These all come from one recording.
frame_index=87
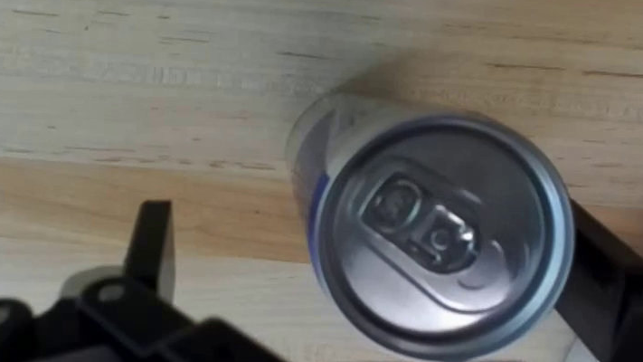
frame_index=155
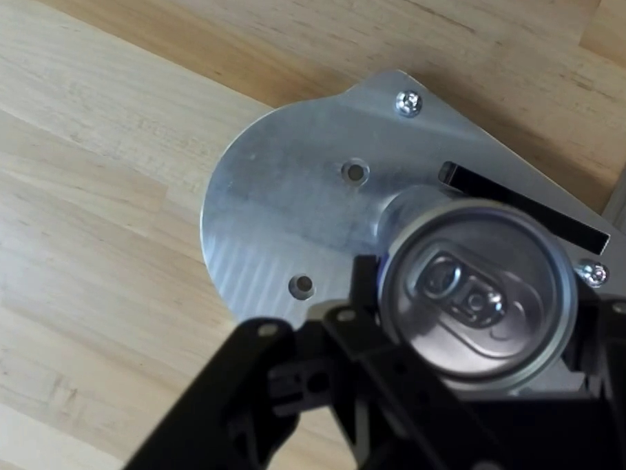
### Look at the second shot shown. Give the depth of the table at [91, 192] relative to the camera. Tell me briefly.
It's roughly 319 millimeters from the lens.

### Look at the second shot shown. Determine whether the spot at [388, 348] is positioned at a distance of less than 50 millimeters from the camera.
no

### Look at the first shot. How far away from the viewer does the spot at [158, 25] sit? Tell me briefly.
Estimated at 259 millimeters.

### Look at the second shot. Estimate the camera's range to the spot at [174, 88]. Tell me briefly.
That's 305 millimeters.

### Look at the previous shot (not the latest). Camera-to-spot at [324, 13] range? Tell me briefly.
Close to 265 millimeters.

